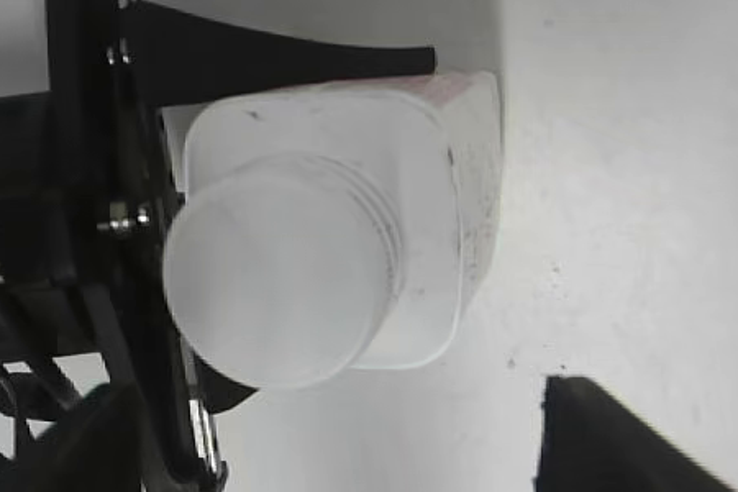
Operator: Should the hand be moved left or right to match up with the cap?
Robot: Left
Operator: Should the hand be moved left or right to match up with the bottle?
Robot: Right
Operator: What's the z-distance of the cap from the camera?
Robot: Approx. 14.3 centimetres
